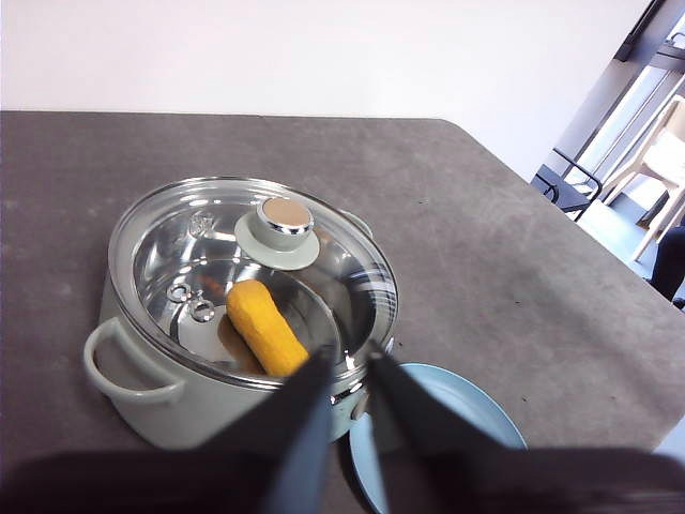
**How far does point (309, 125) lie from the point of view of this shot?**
0.935 m

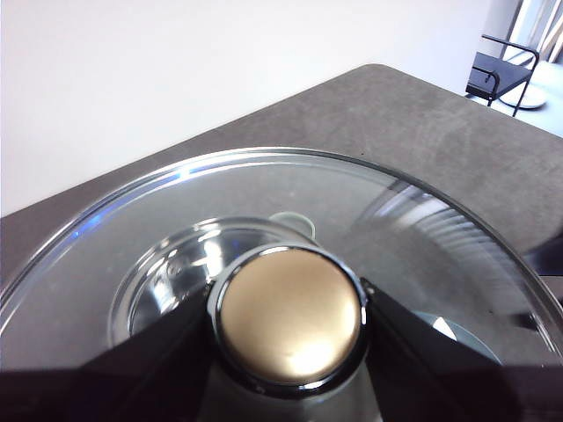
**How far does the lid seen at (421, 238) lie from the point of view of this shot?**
0.182 m

